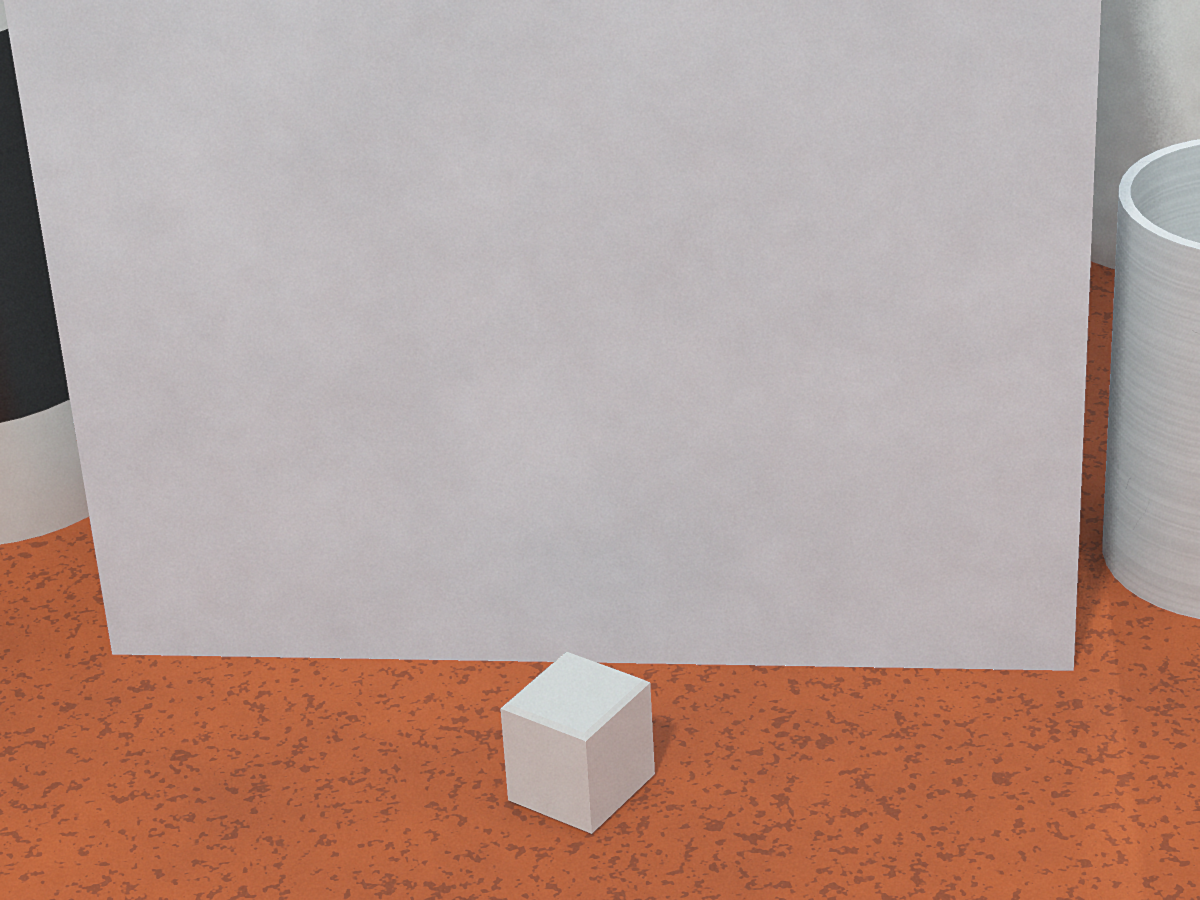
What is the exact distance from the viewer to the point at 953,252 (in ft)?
2.371

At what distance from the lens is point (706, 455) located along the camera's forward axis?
76.0 cm

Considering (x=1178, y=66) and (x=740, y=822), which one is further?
(x=1178, y=66)

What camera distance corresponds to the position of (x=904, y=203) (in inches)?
28.22

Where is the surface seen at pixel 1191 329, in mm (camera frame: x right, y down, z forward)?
(151, -31, 758)

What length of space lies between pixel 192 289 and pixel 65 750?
0.128 meters

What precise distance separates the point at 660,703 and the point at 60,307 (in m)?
0.186

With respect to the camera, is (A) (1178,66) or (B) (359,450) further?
(A) (1178,66)

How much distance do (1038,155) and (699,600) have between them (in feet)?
0.509

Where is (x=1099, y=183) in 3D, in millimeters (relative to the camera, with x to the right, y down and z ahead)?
(161, -86, 960)

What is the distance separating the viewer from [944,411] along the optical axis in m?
0.746

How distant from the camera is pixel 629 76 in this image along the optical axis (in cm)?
70.6

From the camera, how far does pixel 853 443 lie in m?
0.754

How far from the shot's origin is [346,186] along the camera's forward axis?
0.729 meters

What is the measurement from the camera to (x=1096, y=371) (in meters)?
0.916

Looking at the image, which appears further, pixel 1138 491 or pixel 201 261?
pixel 1138 491

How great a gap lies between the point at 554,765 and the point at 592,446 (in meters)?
0.085

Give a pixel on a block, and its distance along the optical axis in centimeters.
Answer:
[578,741], 72.1 centimeters
